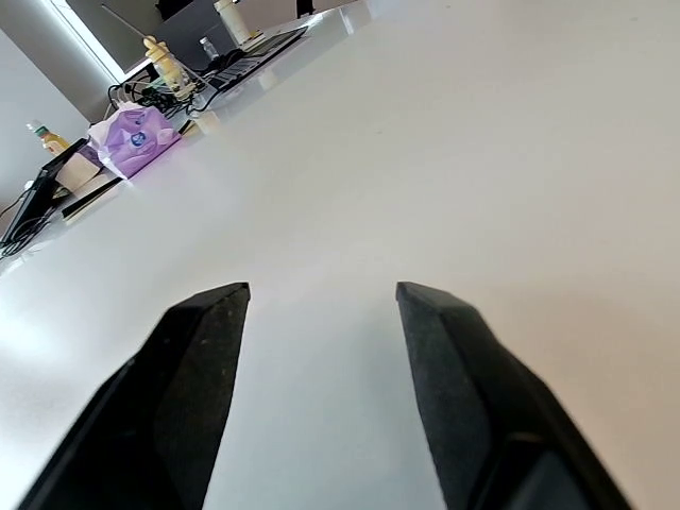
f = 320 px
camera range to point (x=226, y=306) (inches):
3
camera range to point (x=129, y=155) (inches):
20
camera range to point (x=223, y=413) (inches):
3
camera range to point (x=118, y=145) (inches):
20
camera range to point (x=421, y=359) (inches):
3
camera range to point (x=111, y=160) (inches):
20
